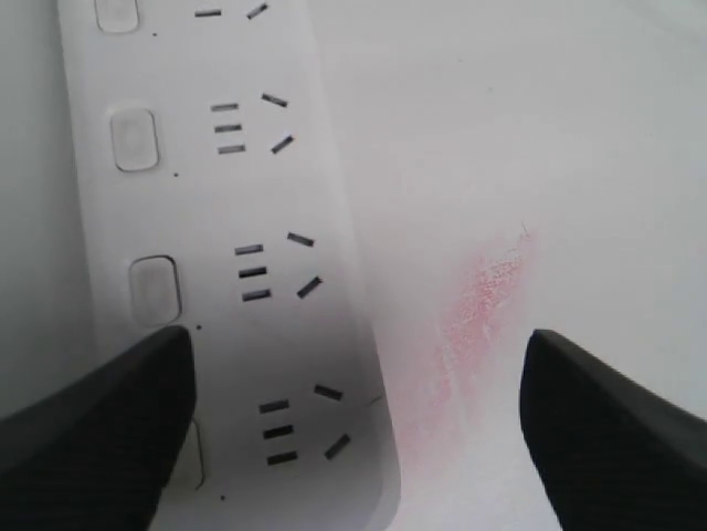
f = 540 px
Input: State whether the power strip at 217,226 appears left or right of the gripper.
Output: left
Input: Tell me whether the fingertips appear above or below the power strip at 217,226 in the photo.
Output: below
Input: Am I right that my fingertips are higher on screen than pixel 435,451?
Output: yes
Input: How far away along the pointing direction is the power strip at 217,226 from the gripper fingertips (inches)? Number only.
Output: 1.5
